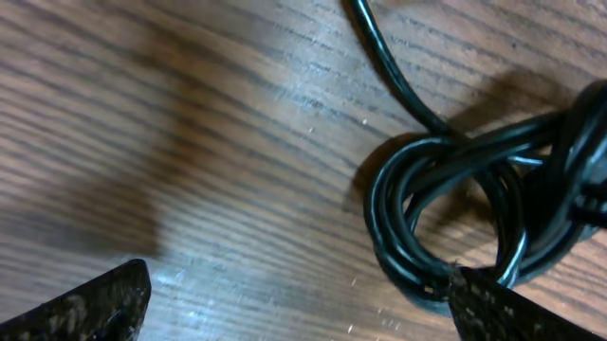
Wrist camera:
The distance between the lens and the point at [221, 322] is 11.8 cm.
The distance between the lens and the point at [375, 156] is 11.3 cm.
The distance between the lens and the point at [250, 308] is 11.9 cm.
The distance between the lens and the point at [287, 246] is 11.5 cm.
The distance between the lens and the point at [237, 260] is 11.3 cm.
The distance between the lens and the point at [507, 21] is 11.0 cm.
